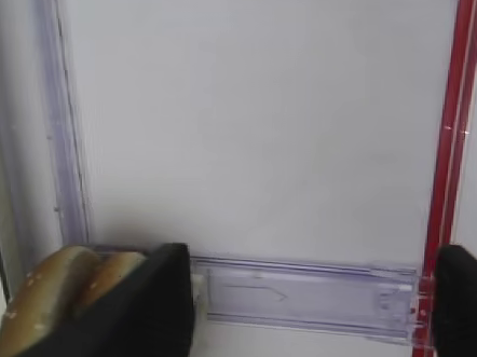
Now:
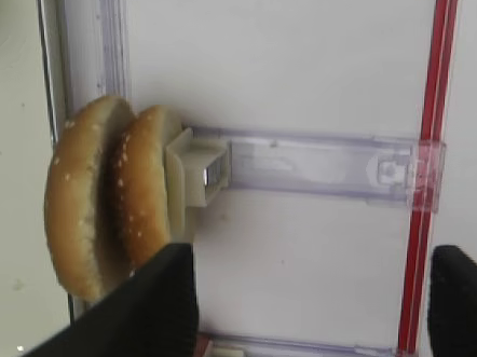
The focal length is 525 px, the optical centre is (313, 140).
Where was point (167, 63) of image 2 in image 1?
[133, 188]
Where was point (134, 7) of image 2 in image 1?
[91, 128]
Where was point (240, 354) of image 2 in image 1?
out of view
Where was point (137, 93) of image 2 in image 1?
[100, 215]
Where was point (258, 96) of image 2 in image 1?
[238, 225]
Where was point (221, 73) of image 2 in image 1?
[195, 200]
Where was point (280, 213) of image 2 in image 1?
[266, 342]
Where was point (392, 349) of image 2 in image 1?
out of view
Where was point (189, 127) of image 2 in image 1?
hidden
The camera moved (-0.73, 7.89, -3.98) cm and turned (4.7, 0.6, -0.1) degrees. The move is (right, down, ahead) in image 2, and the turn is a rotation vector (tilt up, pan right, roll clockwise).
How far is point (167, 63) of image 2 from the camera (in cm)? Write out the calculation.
In image 1: (133, 188)
Lens distortion: small
Without the rotation = (133, 188) rotated by (-4.7, -0.6, 0.1) degrees = (125, 232)
Disparity in y = 232 - 63 = 169 px
Pixels from centre = 232 - 140 = 92 px
Depth = (focal length × move down - pixels from centre × move ahead) / disparity = (525 × 7.89 - 92 × (-3.98)) / 169 = (4142.25 - (-366.16)) / 169 = 4508.41 / 169 = 26.7 cm
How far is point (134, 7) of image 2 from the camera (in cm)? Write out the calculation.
In image 1: (91, 128)
Lens distortion: small
Without the rotation = (91, 128) rotated by (-4.7, -0.6, 0.1) degrees = (84, 171)
Disparity in y = 171 - 7 = 164 px
Pixels from centre = 171 - 140 = 31 px
Depth = (focal length × move down - pixels from centre × move ahead) / disparity = (525 × 7.89 - 31 × (-3.98)) / 164 = (4142.25 - (-123.38)) / 164 = 4265.63 / 164 = 26.0 cm
